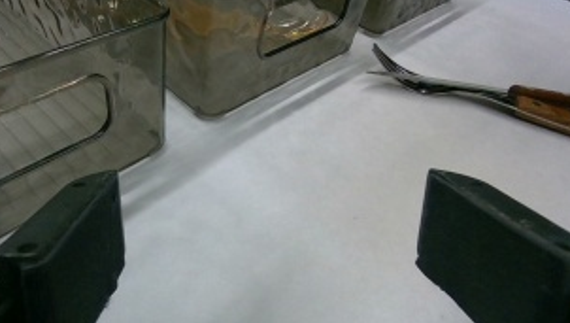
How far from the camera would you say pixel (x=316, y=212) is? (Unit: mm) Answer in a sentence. The z-distance from the camera to pixel (x=316, y=212) is 205 mm.
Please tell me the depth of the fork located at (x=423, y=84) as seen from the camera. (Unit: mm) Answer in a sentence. From where the picture was taken, the fork located at (x=423, y=84) is about 300 mm away.
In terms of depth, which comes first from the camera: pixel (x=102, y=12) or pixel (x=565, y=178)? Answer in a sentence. Of the two, pixel (x=102, y=12) and pixel (x=565, y=178), the one nearest the camera is pixel (x=102, y=12).
